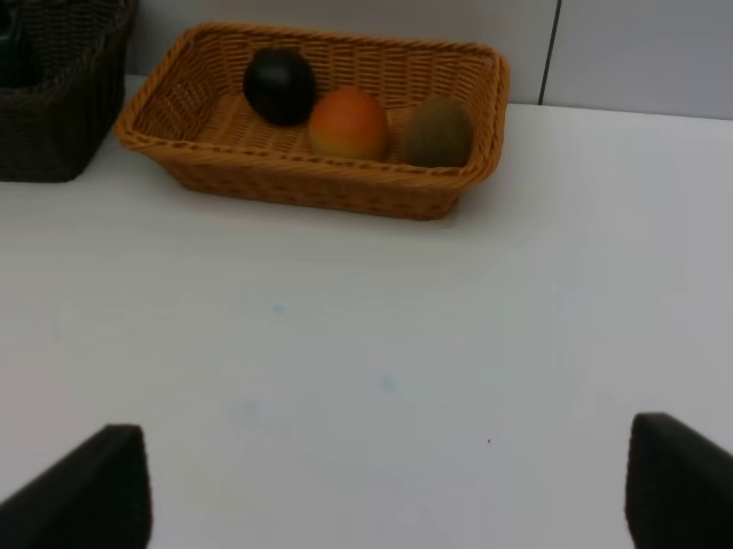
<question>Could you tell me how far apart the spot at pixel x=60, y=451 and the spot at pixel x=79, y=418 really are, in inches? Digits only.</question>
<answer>0.9</answer>
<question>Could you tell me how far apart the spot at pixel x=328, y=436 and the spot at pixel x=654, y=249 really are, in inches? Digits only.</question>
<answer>11.3</answer>
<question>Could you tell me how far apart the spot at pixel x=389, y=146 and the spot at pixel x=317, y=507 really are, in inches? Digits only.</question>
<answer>13.2</answer>
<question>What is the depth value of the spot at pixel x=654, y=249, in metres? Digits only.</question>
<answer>0.527</answer>
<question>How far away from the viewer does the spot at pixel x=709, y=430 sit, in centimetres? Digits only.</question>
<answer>42.2</answer>
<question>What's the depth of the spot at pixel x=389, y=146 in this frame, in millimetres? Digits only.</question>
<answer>616</answer>
